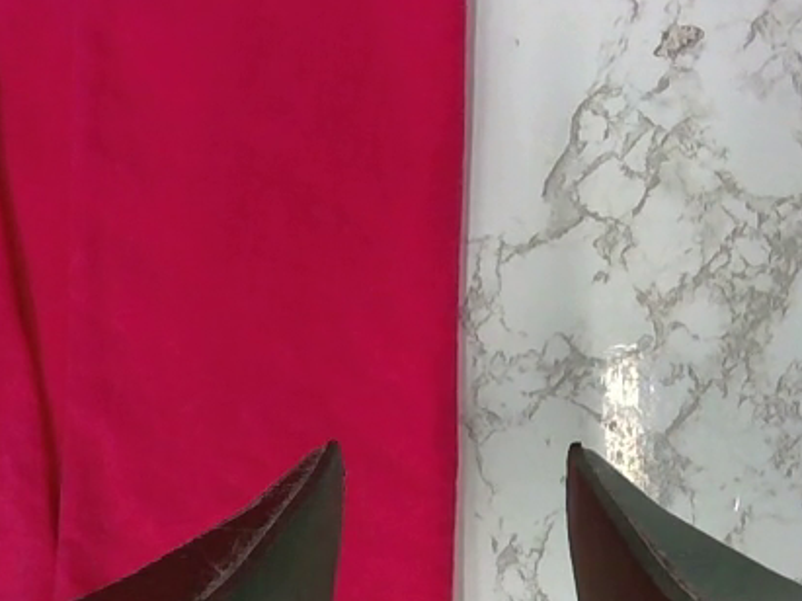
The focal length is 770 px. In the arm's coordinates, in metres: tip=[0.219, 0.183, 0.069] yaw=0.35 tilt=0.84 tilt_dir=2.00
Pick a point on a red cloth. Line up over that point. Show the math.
Red cloth: pixel (151, 125)
Where the gripper would land: (474, 431)
Gap right in the picture ≈ -0.086 m
Gap up in the picture ≈ 0.082 m
Picture right, in the arm's axes = (cos(yaw), sin(yaw)) = (cos(0.35), sin(0.35)) = (0.939, 0.343)
Picture up, in the arm's axes = (-sin(yaw), cos(yaw)) = (-0.343, 0.939)
Move = gap right × picture right + gap up × picture up = -0.086 × (0.939, 0.343) + 0.082 × (-0.343, 0.939) = (-0.109, 0.048) m
Goal = tip + move = (0.219, 0.183) + (-0.109, 0.048) = (0.110, 0.231) m
Length of the move = √((-0.109)² + 0.048²) = 0.119 m
Lined up before the move (within 0.02 m)? 0.119 ≥ 0.02, so no
